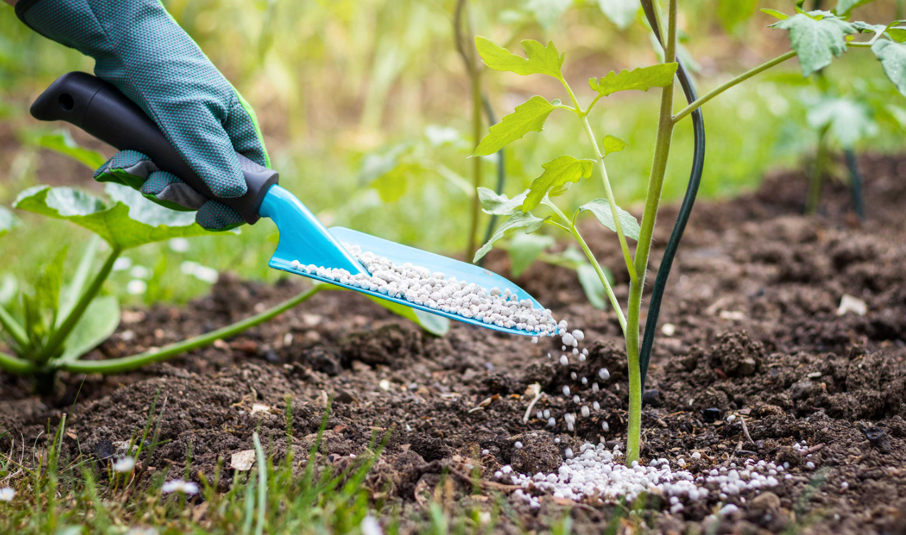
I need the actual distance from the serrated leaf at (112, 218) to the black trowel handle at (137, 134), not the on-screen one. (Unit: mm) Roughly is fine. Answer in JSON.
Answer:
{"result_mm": 74}
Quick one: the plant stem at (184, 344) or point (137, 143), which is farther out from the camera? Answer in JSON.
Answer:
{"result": "plant stem at (184, 344)"}
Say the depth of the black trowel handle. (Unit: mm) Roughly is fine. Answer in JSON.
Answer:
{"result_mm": 504}
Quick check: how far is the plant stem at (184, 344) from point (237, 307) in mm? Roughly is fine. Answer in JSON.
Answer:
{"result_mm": 143}
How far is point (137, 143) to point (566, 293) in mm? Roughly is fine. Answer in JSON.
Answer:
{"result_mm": 389}
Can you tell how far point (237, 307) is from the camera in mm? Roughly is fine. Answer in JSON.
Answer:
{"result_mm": 732}
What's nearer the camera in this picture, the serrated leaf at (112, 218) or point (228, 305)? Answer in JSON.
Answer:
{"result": "serrated leaf at (112, 218)"}
